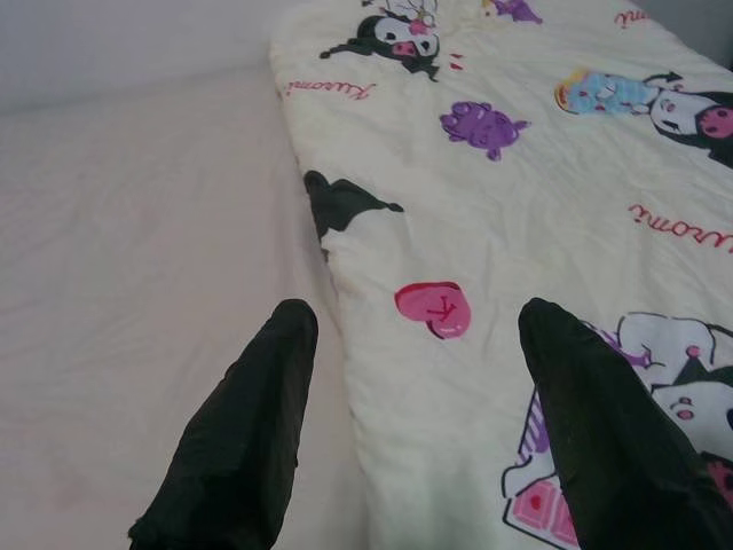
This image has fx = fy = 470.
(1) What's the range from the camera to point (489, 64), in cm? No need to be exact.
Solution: about 74 centimeters
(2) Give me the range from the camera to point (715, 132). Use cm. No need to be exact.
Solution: about 57 centimeters
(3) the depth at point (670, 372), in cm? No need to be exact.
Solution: about 38 centimeters
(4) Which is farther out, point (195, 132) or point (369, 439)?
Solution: point (195, 132)
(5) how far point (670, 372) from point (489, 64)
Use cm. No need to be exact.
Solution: about 55 centimeters
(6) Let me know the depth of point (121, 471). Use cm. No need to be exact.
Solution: about 43 centimeters
